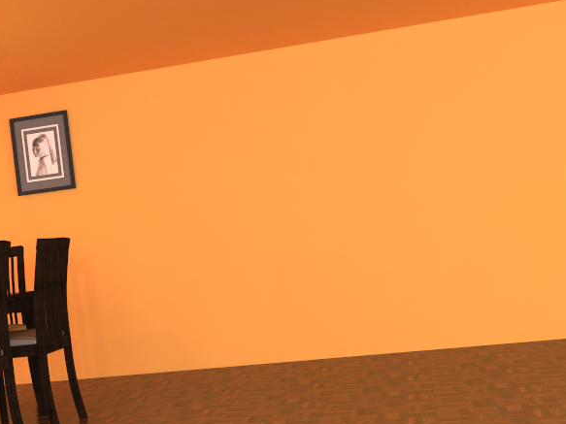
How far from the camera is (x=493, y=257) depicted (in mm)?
4589

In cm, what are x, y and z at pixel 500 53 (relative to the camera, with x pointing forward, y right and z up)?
(459, 111, 81)

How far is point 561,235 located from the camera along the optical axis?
4545 millimetres

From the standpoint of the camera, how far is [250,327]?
4.77 m

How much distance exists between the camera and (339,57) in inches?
185

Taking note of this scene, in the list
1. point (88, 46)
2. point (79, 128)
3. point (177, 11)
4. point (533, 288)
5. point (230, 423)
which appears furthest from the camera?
point (79, 128)

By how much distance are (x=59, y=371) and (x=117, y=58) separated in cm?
184

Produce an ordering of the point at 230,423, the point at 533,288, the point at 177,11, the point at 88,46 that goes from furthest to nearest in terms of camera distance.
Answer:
the point at 533,288 → the point at 88,46 → the point at 177,11 → the point at 230,423

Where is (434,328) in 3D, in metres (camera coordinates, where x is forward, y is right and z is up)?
(4.63, 0.80, -0.62)

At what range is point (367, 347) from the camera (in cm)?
468

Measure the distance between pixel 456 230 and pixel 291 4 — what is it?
1526mm

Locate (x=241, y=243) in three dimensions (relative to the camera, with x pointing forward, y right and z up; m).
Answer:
(4.78, -0.23, -0.17)

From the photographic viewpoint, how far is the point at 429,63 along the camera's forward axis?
4.64 m

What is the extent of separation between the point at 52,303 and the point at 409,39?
236 centimetres

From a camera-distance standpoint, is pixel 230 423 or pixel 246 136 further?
pixel 246 136

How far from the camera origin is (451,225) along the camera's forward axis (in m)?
4.62

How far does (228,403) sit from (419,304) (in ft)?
4.53

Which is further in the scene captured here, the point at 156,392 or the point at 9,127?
the point at 9,127

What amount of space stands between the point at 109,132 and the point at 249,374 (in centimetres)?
160

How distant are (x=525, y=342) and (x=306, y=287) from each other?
117 cm

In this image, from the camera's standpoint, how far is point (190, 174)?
4820 millimetres

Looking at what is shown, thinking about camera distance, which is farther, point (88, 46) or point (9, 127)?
point (9, 127)

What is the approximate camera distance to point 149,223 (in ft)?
15.9
